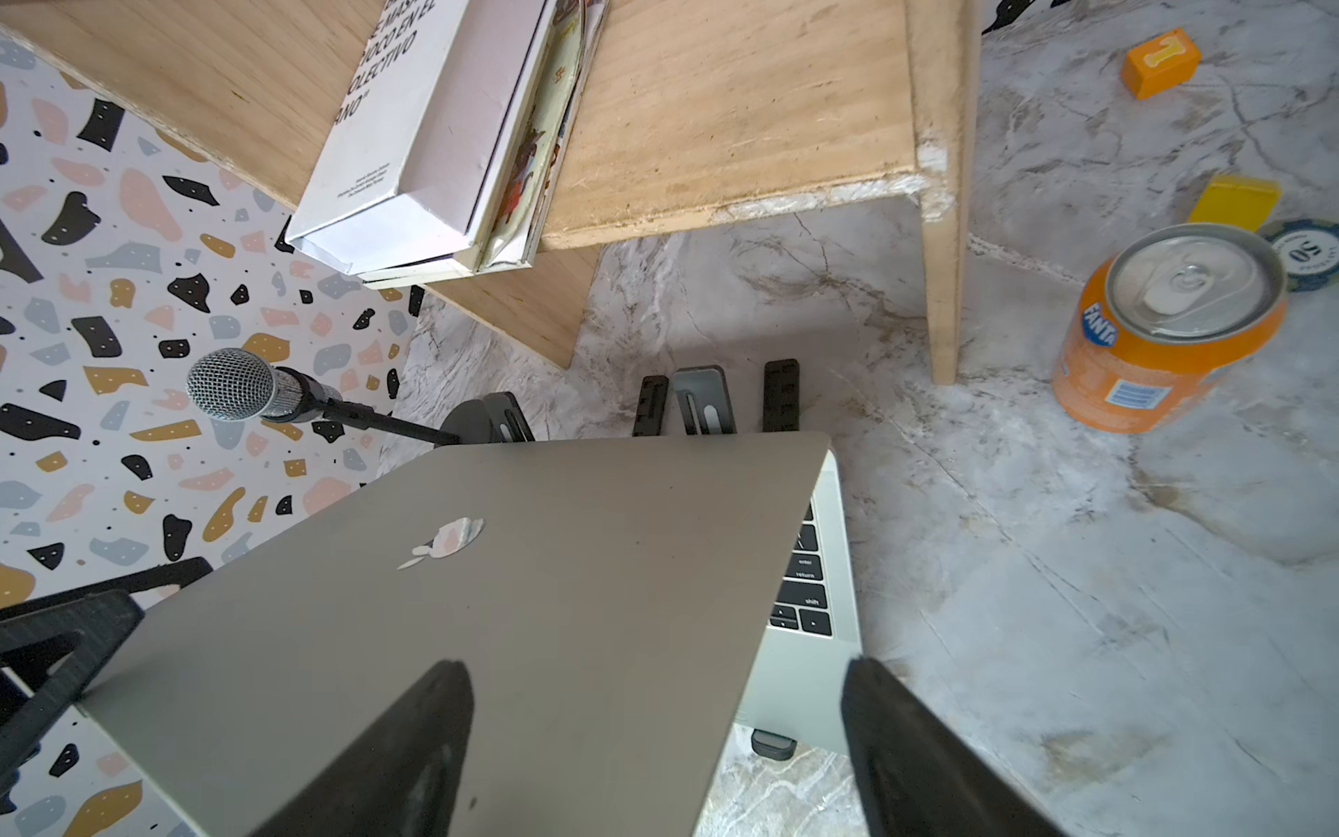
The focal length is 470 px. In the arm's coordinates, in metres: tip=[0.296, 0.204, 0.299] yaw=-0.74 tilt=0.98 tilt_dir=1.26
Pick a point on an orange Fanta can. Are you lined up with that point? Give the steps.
Orange Fanta can: at (1167, 326)
Going straight down, the gripper lands at: (710, 675)
Error right in the picture ≈ 0.151 m
Error up in the picture ≈ 0.125 m
Picture right, in the arm's axes = (cos(yaw), sin(yaw)) = (cos(-0.74), sin(-0.74)) = (0.738, -0.674)
Picture up, in the arm's axes = (-sin(yaw), cos(yaw)) = (0.674, 0.738)
Move = error right × picture right + error up × picture up = 0.151 × (0.738, -0.674) + 0.125 × (0.674, 0.738) = (0.196, -0.010) m
New position = tip + move = (0.296, 0.204) + (0.196, -0.010) = (0.492, 0.194) m
Distance to move = √(0.196² + (-0.010)²) = 0.196 m
Lined up (within 0.02 m)? 0.196 ≥ 0.02, so no
